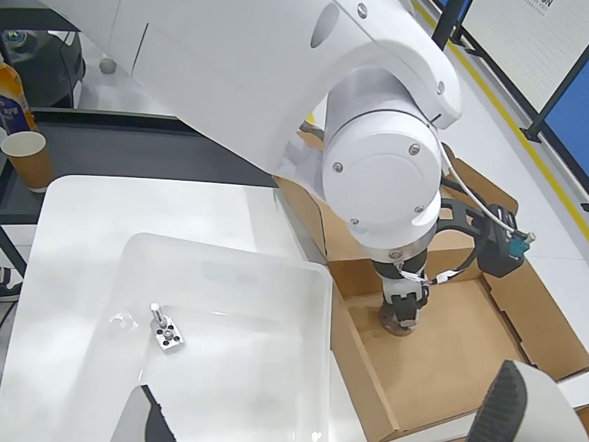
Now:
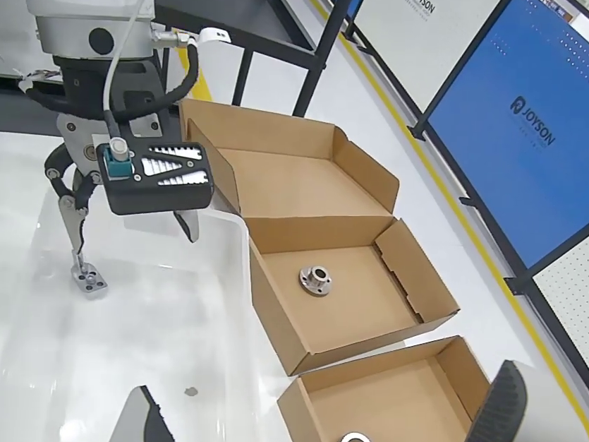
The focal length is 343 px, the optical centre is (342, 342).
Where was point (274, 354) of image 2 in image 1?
[356, 422]
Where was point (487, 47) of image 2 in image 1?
out of view
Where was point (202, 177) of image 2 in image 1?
moved
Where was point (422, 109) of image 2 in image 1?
[538, 109]
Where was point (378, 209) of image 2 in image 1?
hidden
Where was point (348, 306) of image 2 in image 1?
[444, 357]
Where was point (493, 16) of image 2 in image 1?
out of view
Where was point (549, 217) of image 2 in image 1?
out of view
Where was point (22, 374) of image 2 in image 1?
[92, 436]
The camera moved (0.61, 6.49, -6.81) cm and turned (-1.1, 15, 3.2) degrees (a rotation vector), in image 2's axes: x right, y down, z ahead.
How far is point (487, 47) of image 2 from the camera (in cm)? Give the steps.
Same point in image 1: out of view, so can't triangulate
Depth by eye ≈ 170.6 cm
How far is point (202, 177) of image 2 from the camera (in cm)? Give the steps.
Same point in image 1: it moved, so can't triangulate
Depth by eye ≈ 21.6 cm
